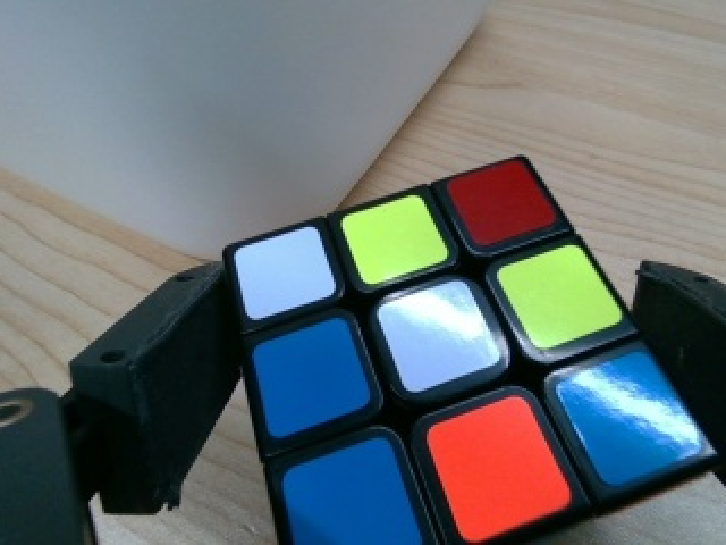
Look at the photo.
At what distance from the camera does the cube at [429, 364] appear? Round it. Answer in a sentence. As far as I can tell, the cube at [429, 364] is 6 cm from the camera.
At what distance from the camera does the spot at [418, 116] appear? Round it. Answer in a sentence. As far as I can tell, the spot at [418, 116] is 18 cm from the camera.
At what distance from the camera does the spot at [482, 91] appear? Round it. Answer in a sentence. As far as I can tell, the spot at [482, 91] is 18 cm from the camera.
At what distance from the camera does the spot at [554, 107] appear? Round it. Answer in a sentence. As far as I can tell, the spot at [554, 107] is 17 cm from the camera.
